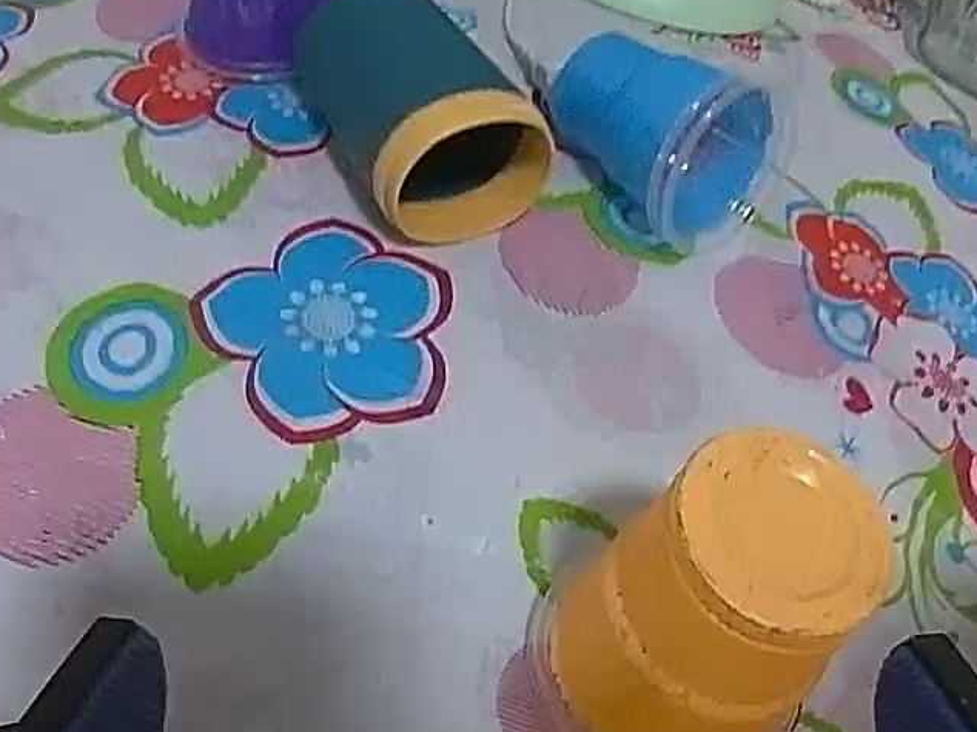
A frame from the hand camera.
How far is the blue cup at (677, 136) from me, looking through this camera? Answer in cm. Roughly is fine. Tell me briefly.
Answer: The z-distance from the camera to the blue cup at (677, 136) is 33 cm.
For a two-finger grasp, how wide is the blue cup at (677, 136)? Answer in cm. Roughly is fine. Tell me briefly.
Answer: Edge to edge, the blue cup at (677, 136) spans 6 cm.
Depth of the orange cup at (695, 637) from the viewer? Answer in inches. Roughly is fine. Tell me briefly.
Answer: Seen from the camera, the orange cup at (695, 637) lies at a depth of 8 in.
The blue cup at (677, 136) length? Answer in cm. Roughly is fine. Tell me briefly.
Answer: Judging from the image, the blue cup at (677, 136) is about 10 cm long.
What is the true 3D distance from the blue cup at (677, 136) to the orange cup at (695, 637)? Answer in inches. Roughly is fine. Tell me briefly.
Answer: The blue cup at (677, 136) and the orange cup at (695, 637) are 8 in apart.
